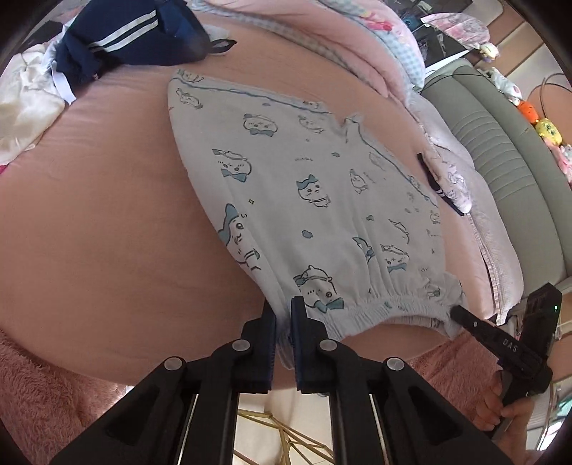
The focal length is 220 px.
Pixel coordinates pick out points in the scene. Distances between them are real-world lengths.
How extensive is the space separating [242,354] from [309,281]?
0.096m

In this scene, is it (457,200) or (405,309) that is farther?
(457,200)

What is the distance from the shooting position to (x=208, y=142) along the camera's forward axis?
186 millimetres

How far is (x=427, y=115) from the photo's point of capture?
74.1 cm

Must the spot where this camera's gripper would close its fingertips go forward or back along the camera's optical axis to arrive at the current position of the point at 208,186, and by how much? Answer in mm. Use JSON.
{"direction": "forward", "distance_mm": 28}

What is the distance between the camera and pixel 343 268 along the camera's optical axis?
7.03 inches

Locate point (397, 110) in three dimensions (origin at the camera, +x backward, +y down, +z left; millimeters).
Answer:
(-608, -485, -415)

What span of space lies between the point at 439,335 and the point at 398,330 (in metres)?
0.102

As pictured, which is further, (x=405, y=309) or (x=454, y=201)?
(x=454, y=201)

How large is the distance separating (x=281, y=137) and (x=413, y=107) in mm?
950

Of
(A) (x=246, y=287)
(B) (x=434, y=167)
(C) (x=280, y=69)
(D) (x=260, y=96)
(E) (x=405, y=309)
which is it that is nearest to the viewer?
(A) (x=246, y=287)

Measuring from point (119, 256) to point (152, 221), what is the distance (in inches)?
1.37

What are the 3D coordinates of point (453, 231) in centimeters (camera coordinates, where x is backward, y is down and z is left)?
(-38.3, -2.9, -38.4)

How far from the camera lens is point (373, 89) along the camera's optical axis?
59.6 cm

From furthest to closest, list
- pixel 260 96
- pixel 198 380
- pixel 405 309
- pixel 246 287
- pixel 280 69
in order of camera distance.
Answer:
pixel 280 69 > pixel 260 96 > pixel 405 309 > pixel 246 287 > pixel 198 380

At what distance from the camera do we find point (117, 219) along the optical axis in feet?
0.408

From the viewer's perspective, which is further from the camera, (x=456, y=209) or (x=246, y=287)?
(x=456, y=209)

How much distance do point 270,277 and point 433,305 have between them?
0.205 m

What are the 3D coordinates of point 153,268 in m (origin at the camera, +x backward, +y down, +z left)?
(-0.126, 0.016, 0.085)

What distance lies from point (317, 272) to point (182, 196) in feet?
0.394

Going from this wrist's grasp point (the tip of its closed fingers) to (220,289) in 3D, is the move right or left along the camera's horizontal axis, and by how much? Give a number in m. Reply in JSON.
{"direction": "left", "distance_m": 0.041}

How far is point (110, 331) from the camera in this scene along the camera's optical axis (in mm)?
97

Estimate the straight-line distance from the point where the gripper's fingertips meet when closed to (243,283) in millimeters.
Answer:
34

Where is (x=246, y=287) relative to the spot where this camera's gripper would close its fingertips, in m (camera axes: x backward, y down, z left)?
(-0.019, -0.005, 0.025)

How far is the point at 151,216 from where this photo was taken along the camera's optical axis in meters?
0.138

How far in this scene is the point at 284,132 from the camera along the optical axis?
0.773ft

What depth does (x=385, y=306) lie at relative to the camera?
181 millimetres
